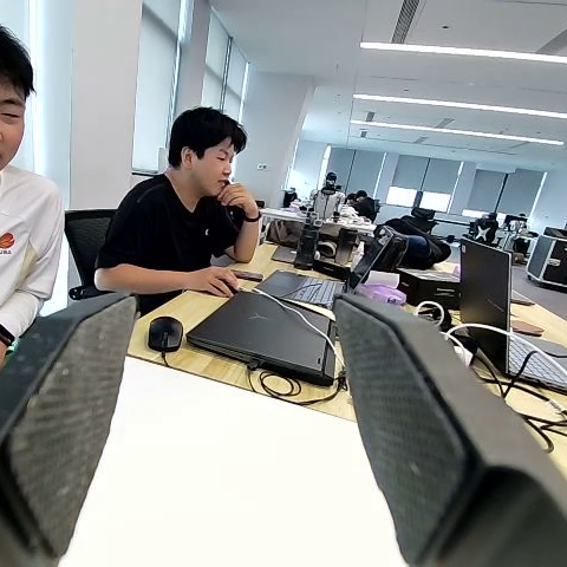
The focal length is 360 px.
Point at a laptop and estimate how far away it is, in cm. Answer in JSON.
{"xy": [284, 354], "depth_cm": 64.7}
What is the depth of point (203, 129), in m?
0.946
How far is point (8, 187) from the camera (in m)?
0.693
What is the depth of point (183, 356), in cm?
63.6
